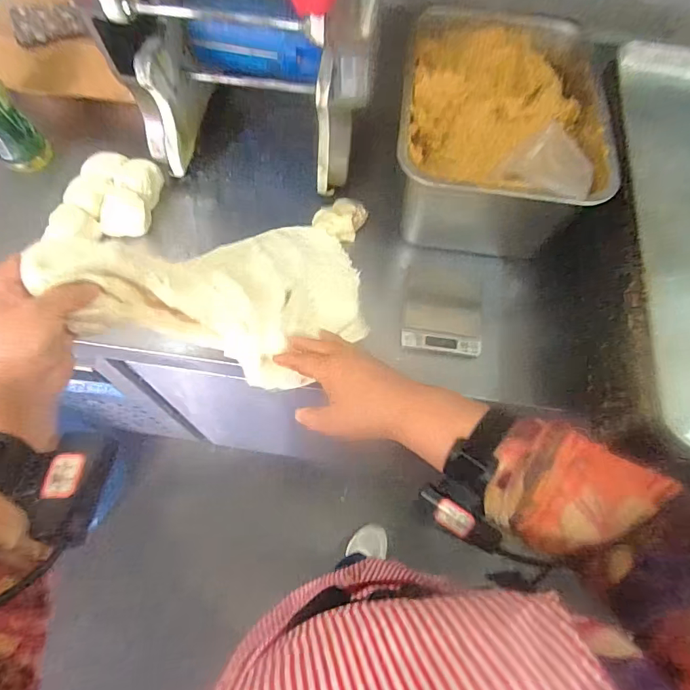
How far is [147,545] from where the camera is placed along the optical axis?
1.205 m

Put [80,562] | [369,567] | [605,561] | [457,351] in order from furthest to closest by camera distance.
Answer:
1. [80,562]
2. [457,351]
3. [369,567]
4. [605,561]

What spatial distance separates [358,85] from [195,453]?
1.093 m

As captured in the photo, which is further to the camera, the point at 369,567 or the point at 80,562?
the point at 80,562

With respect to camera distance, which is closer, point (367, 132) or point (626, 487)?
point (626, 487)

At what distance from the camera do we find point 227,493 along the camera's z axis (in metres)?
1.288

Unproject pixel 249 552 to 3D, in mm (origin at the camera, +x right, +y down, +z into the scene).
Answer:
(-265, 576, 1247)

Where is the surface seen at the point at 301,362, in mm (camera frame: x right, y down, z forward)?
(-40, 16, 408)

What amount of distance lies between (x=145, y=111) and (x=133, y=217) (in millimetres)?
140

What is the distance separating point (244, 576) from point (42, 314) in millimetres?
1099

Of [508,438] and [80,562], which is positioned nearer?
[508,438]

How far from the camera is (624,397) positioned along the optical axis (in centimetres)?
47.7

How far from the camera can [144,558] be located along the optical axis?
1194 mm

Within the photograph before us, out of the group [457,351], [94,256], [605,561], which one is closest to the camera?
[605,561]

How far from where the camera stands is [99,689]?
3.457ft

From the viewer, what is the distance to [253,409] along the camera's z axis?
132.2 cm

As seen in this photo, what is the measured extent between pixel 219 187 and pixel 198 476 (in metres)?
0.890

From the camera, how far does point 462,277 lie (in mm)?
617

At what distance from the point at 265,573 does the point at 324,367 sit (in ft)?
3.447

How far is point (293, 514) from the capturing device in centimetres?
128.4

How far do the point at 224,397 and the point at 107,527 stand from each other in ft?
1.452

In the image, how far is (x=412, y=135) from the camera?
0.549 metres

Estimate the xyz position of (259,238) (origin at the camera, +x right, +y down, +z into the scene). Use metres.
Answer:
(-0.109, -0.136, 0.572)
